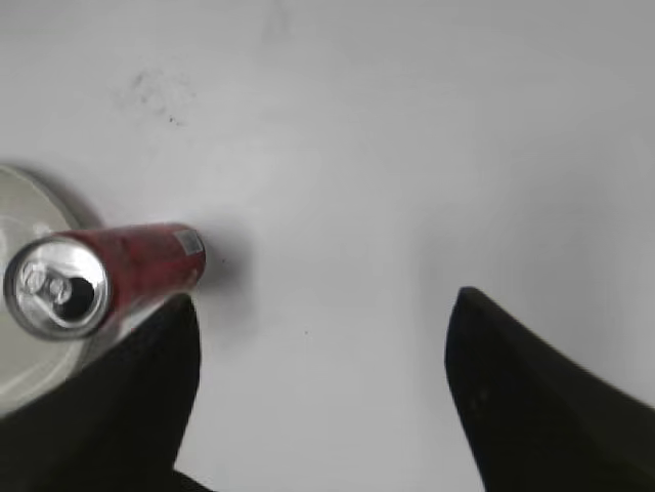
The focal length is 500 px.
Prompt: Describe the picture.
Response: Two dark gripper fingers reach over a pale surface, with an opened red can and part of a round, light-coloured object at the left.

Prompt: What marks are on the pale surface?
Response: It has a few small dark specks and smudges near the upper left.

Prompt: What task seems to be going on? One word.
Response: Grasping

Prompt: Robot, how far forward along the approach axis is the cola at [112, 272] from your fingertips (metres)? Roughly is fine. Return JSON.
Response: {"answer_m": 0.12}

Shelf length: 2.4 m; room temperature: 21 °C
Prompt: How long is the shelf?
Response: 2.4 m

